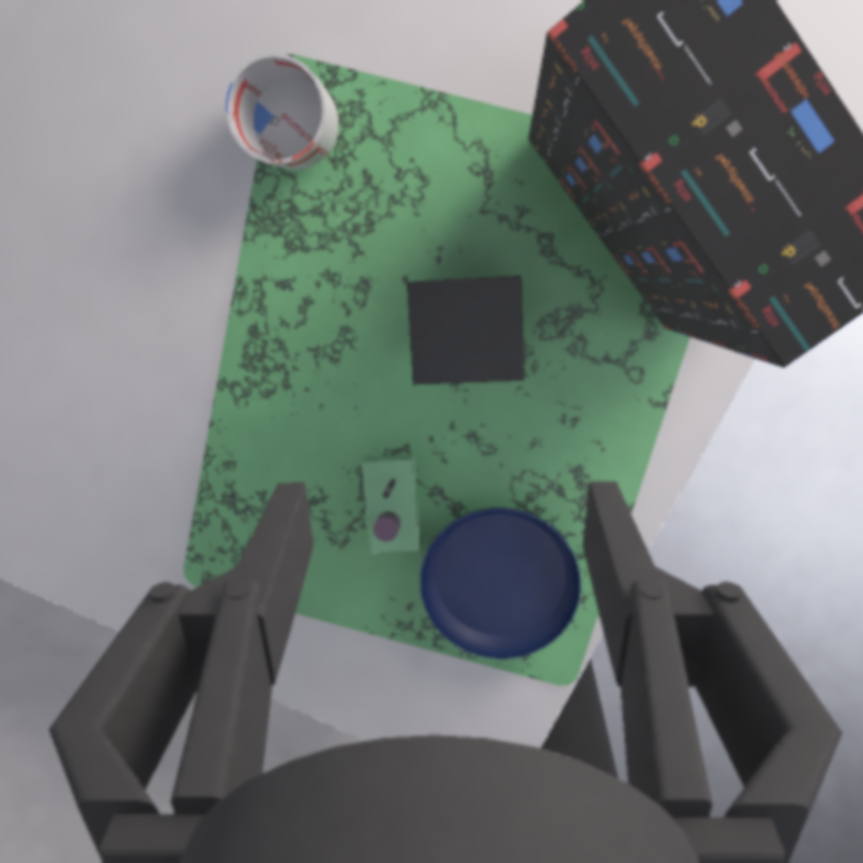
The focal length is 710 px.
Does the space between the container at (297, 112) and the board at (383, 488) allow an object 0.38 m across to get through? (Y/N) N
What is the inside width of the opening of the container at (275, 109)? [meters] 0.05 m
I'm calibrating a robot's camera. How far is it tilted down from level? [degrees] 76°
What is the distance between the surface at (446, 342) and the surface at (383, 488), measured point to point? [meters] 0.15 m
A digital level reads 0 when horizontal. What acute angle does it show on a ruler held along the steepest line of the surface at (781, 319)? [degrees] 0°
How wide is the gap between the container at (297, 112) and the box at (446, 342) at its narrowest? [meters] 0.10 m
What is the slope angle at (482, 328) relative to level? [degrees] 0°
